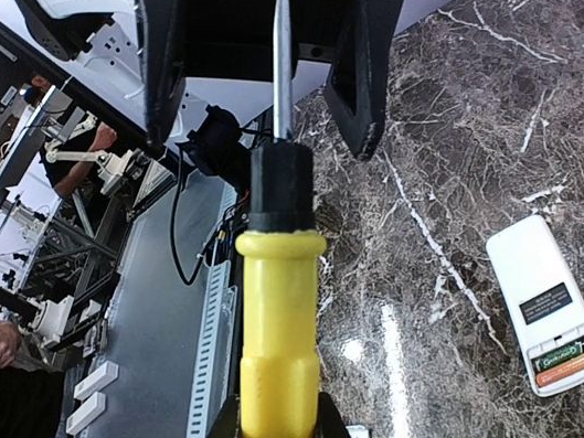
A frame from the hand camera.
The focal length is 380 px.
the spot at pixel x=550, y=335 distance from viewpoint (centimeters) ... 20.3
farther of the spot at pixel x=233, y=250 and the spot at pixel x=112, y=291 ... spot at pixel x=112, y=291
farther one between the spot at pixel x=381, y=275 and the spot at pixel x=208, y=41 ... spot at pixel x=381, y=275
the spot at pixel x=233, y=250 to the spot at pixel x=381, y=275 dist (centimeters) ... 26.5
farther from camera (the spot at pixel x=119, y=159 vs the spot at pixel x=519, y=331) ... spot at pixel x=119, y=159
